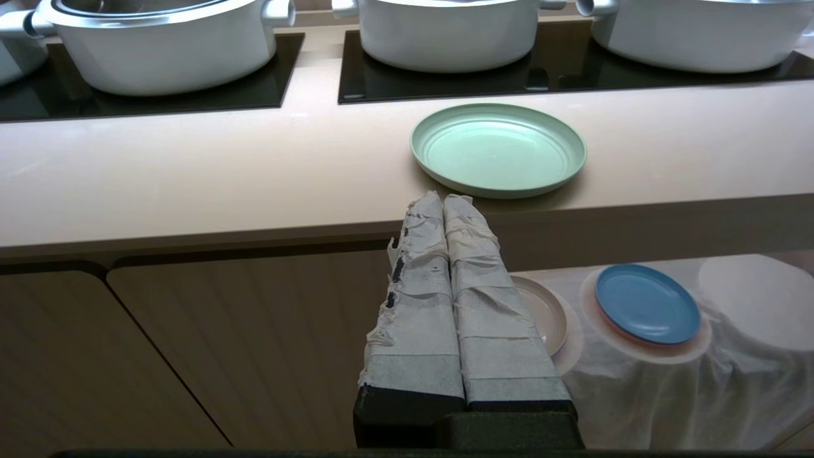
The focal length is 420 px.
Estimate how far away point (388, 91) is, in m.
0.652
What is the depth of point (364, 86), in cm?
67.0
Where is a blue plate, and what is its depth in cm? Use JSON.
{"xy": [645, 303], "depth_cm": 84.6}
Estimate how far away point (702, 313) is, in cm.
82.8
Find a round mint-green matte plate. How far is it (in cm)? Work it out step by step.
Position in the image: (496, 150)
Edges: (413, 151), (586, 151)
Span in pixels = 586 - 413 = 173 px
True span ≈ 19.5 cm
Depth = focal length * true span / span in pixels = 420 * 19.5 / 173 = 47.3 cm
